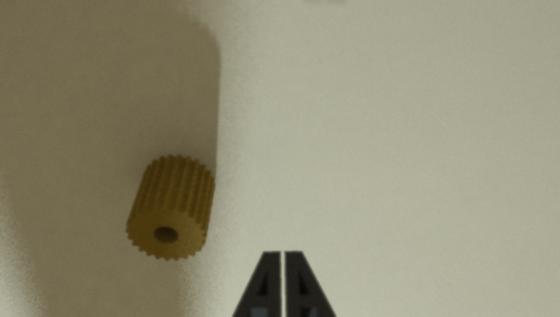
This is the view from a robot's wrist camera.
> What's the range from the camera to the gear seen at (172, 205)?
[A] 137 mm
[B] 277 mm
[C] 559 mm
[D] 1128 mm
[A] 137 mm
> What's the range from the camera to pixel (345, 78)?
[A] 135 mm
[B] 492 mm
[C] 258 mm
[A] 135 mm
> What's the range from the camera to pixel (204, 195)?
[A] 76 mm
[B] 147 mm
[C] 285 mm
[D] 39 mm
[B] 147 mm
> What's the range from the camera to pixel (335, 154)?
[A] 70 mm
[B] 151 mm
[B] 151 mm
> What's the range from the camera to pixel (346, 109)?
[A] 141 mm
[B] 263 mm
[A] 141 mm
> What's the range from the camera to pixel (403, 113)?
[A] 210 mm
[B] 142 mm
[B] 142 mm
